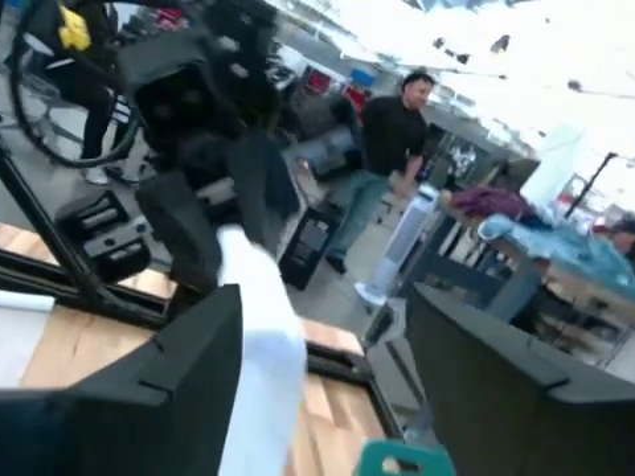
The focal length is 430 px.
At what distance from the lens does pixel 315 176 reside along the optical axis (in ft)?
0.88

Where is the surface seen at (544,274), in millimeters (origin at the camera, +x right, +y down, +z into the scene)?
(719, 115, 1416)

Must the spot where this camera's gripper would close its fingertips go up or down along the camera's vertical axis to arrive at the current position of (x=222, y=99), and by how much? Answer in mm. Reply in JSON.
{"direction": "up", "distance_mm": 93}

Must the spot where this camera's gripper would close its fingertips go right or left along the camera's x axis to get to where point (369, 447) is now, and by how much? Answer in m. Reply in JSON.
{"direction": "right", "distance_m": 0.056}

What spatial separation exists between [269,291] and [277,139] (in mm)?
104

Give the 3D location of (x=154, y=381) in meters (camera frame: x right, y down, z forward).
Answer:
(-0.023, 0.020, 0.059)

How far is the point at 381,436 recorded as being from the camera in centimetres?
70.1

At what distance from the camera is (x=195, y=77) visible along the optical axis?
0.703ft

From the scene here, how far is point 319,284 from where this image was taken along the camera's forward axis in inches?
114.91

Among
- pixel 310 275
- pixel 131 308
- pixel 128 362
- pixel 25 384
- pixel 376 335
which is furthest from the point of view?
pixel 310 275

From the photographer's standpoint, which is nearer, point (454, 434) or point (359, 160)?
point (454, 434)

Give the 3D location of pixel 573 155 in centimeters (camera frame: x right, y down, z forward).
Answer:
(229.9, -74.8, 401.2)

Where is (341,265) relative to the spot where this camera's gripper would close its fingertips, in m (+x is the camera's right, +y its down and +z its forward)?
(0.175, 0.186, 3.173)

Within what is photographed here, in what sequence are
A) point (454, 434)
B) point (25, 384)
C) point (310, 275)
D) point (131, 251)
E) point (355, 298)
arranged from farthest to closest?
point (355, 298) → point (310, 275) → point (25, 384) → point (131, 251) → point (454, 434)

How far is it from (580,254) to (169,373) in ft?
5.43

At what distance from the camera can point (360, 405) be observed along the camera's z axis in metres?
0.75

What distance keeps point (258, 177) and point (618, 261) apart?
159.3 cm

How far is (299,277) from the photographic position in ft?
8.85

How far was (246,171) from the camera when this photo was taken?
0.22m

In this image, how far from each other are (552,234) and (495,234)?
21.0 cm

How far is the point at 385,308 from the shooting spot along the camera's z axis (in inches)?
80.49

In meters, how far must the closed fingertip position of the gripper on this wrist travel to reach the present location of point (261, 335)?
0.05

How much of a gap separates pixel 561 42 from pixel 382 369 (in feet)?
11.05

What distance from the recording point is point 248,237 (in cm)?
19.1

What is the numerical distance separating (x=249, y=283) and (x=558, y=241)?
161.5 cm

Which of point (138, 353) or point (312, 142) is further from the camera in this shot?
point (312, 142)
